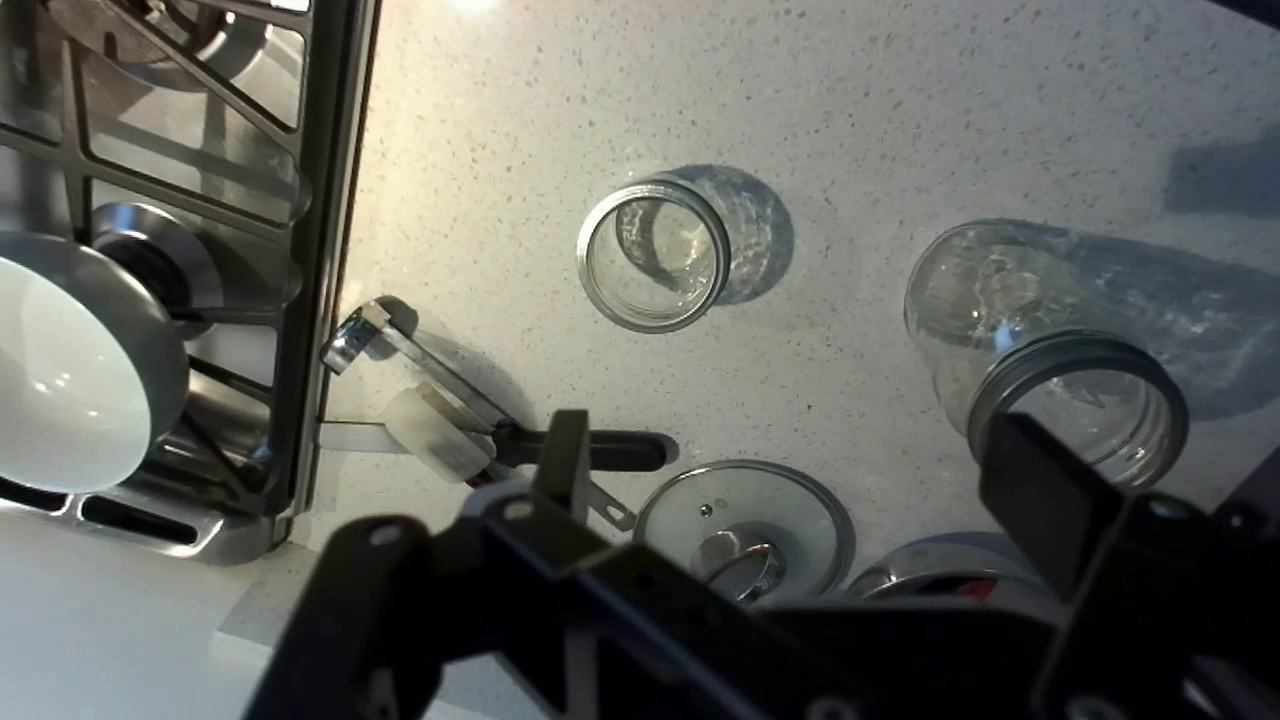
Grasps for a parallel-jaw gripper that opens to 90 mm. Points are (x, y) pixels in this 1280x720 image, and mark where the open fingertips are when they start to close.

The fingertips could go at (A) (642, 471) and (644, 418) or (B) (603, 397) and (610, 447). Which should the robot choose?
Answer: A

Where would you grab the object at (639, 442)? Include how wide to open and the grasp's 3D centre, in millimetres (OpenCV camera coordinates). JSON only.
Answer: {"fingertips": [[596, 442], [672, 447]], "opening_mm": 59, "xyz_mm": [-8, 63, 564]}

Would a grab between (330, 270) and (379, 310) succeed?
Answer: No

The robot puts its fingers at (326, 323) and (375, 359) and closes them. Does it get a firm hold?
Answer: Yes

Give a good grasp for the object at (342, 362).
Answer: [[335, 310], [386, 348]]

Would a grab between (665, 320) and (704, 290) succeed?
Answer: No

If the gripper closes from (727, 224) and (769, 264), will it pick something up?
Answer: No

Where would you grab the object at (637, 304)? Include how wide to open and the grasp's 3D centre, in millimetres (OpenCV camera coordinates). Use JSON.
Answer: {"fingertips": [[663, 290], [705, 319]], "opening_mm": 32, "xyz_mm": [25, -36, 453]}

